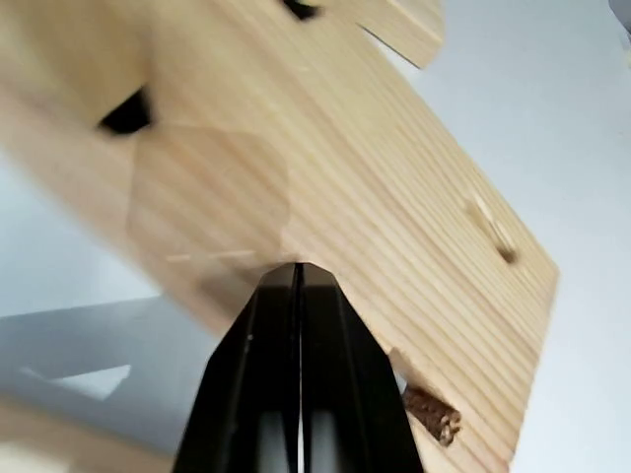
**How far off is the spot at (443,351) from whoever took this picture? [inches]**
Its depth is about 5.1 in.

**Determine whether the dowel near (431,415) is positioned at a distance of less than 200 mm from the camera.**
Yes

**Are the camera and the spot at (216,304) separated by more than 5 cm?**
Yes

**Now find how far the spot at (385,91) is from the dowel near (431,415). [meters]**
~0.145 m

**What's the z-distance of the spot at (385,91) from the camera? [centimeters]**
The spot at (385,91) sits about 14.5 cm away.

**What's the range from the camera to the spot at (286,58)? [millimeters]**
Estimated at 116 mm.

